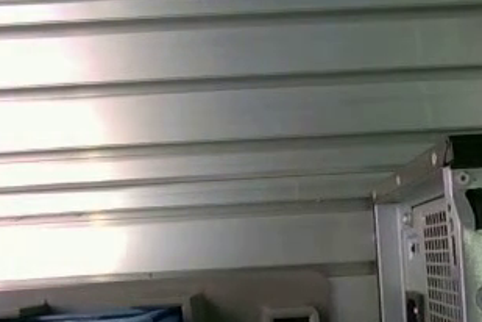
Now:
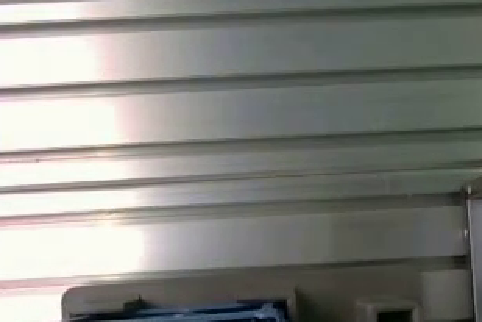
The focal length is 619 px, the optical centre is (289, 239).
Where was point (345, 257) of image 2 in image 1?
[253, 262]
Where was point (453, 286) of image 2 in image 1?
[364, 292]
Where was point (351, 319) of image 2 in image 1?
out of view
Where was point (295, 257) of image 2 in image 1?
[203, 262]
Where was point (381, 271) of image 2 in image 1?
[288, 276]
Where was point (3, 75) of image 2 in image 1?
out of view
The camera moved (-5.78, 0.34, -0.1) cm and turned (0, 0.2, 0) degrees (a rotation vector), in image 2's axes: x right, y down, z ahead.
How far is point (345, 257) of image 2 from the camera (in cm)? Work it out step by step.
Match in image 1: (253, 262)
Lens distortion: small
With the camera's turn undone = (253, 262) rotated by (0, -0.2, 0) degrees = (251, 262)
Parallax in x = 251 - 345 = -94 px
Pixels from centre = 251 - 289 = -38 px
Depth = (focal length * move right - pixels from centre * move ahead) / parallax = (619 * (-5.78) - (-38) * (-0.1)) / (-94) = (-3577.82 - 3.8) / (-94) = -3581.62 / (-94) = 38.1 cm
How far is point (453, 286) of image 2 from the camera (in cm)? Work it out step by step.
Match in image 1: (364, 292)
Lens distortion: small
With the camera's turn undone = (364, 292) rotated by (0, -0.2, 0) degrees = (362, 292)
Parallax in x = 362 - 453 = -91 px
Pixels from centre = 362 - 289 = 73 px
Depth = (focal length * move right - pixels from centre * move ahead) / parallax = (619 * (-5.78) - 73 * (-0.1)) / (-91) = (-3577.82 - (-7.3)) / (-91) = -3570.52 / (-91) = 39.2 cm
